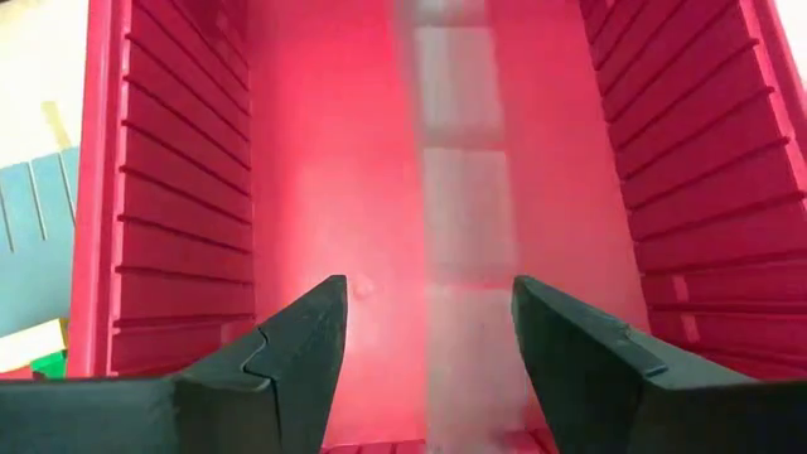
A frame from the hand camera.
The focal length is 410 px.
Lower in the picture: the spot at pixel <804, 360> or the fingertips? the spot at pixel <804, 360>
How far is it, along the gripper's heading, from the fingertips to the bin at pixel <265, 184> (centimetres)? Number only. 30
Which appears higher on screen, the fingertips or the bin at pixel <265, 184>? the bin at pixel <265, 184>
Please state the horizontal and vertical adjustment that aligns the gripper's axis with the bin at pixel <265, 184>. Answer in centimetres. 14 left and 5 down
